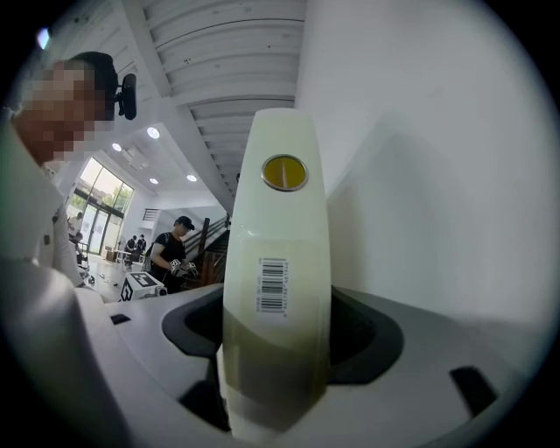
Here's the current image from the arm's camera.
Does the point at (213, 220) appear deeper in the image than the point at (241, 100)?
yep

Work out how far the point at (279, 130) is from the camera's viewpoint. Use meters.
The depth is 0.117m.

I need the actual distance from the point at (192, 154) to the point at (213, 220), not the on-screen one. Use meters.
About 4.601m apart.

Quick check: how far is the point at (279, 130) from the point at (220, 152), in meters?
I'd say 2.026m.

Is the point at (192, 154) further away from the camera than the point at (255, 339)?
yep

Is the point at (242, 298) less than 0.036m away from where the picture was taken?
nope

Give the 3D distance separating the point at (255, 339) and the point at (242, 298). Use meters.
Estimated: 0.031m.

